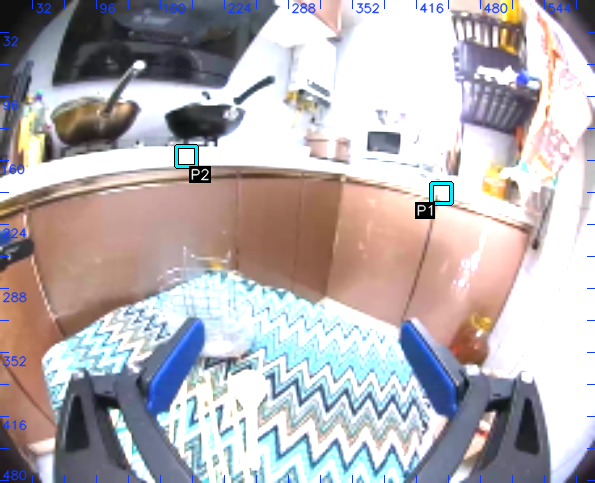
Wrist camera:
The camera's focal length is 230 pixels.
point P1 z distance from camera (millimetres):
785
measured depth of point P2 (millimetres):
443
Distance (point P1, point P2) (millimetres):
894
